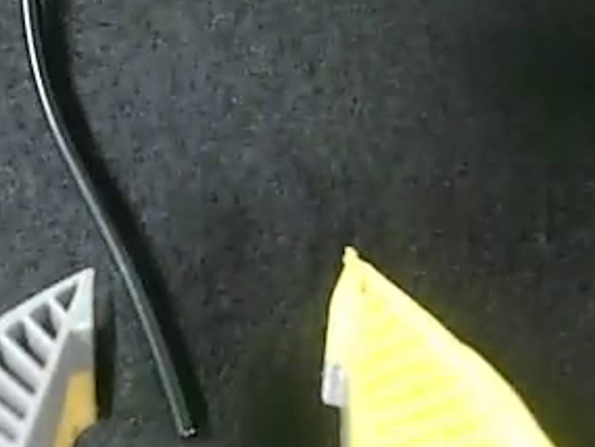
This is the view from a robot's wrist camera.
Q1. The spot at pixel (x=201, y=408) is how far from the spot at pixel (x=78, y=343) in cm? Number only.
A1. 4.5

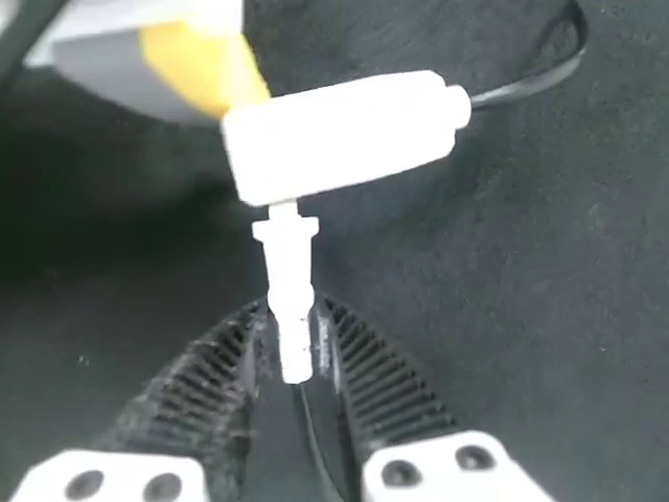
Q2. The spot at pixel (x=111, y=267) is how far from the white two-prong plug seen at (x=287, y=263) in cm? Number only.
A2. 8.1

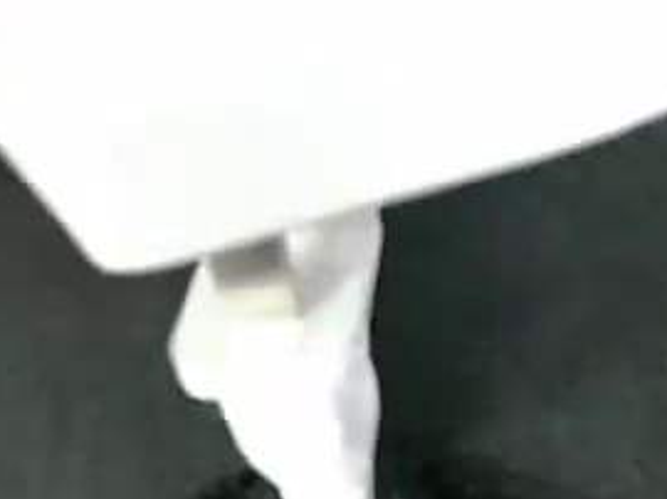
Q3. The small white plug seen at (x=295, y=396) is how far from the spot at pixel (x=576, y=166) in cm? Number only.
A3. 3.5

